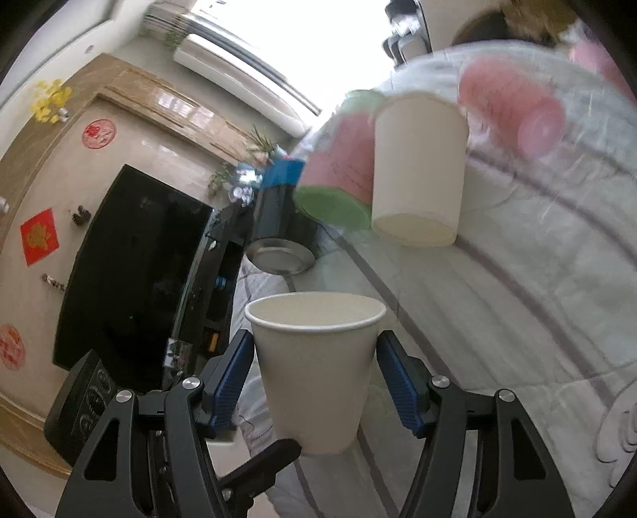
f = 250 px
Relative to the camera, the point at (270, 475) sits at a depth of 90mm.
The depth of the point at (143, 232) is 1314mm.
From the viewpoint of this photo, the point at (407, 238) is 141mm away.
Comparing how far the point at (420, 352) and the point at (287, 105) are from the camera, the farther is the point at (287, 105).
